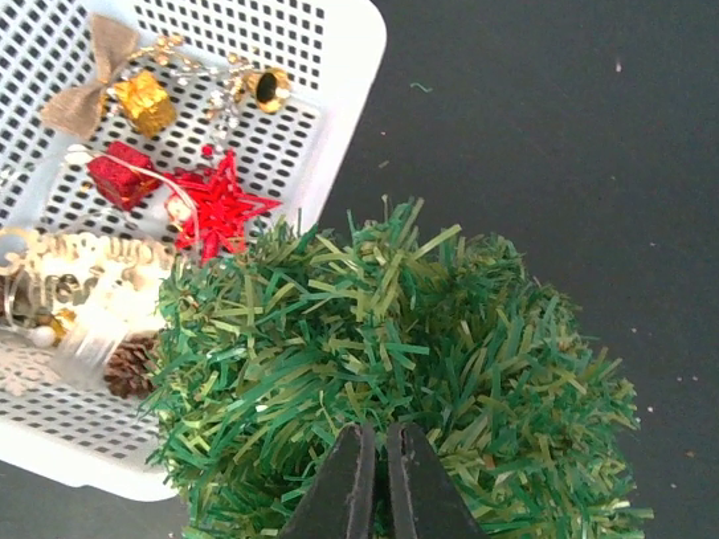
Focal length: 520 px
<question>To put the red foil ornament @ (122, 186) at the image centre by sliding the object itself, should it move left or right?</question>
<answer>right</answer>
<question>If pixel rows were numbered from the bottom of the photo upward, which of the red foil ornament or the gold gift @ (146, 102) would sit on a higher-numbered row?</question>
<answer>the gold gift</answer>
